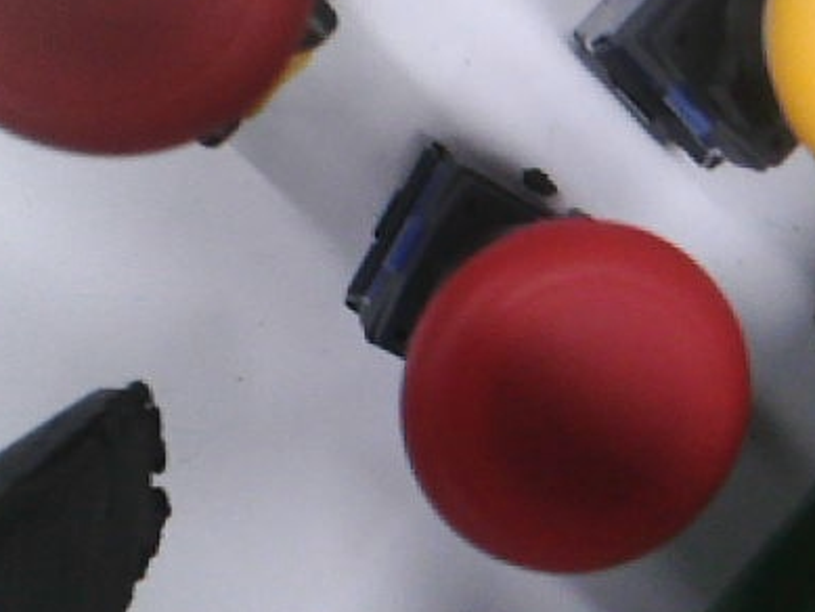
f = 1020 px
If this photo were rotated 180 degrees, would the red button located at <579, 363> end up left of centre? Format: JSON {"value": "yes"}
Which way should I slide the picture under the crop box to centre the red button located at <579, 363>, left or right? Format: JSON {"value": "left"}
